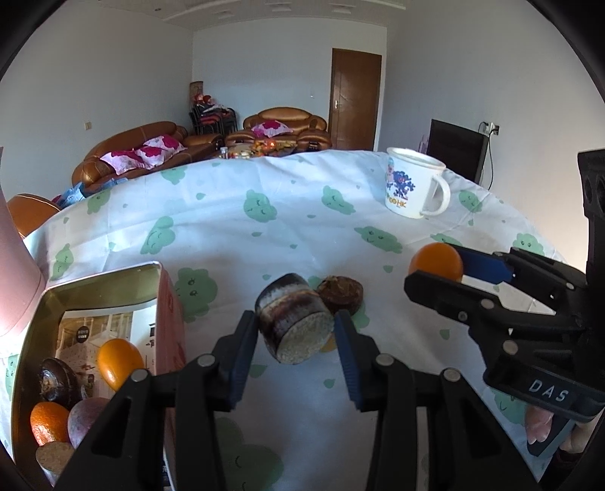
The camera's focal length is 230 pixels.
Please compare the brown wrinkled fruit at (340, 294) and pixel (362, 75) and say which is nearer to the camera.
brown wrinkled fruit at (340, 294)
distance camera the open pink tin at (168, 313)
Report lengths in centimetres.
13.7
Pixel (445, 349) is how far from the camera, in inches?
6.0
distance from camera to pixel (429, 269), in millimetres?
117
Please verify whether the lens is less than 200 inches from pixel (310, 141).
yes
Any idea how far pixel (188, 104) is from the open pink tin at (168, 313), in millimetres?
4582
